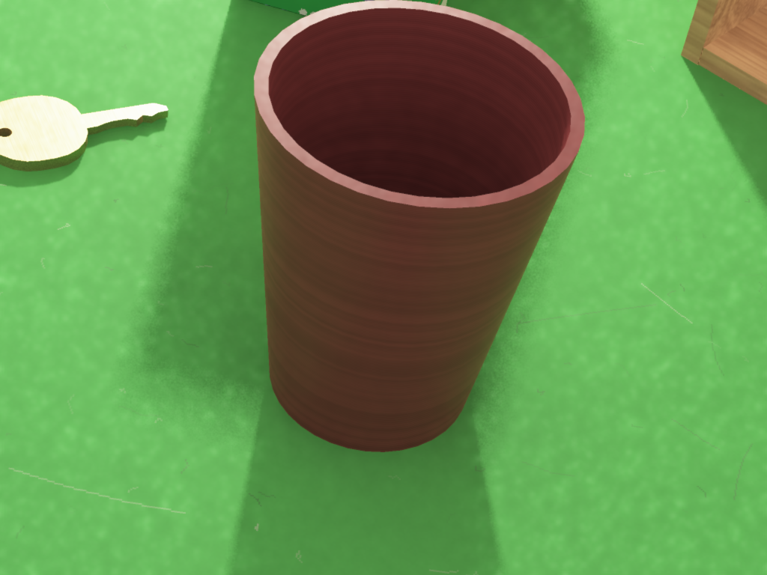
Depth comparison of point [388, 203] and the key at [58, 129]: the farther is the key at [58, 129].
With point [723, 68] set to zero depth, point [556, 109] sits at -15.8 cm.
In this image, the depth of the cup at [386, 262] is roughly 33.5 cm.
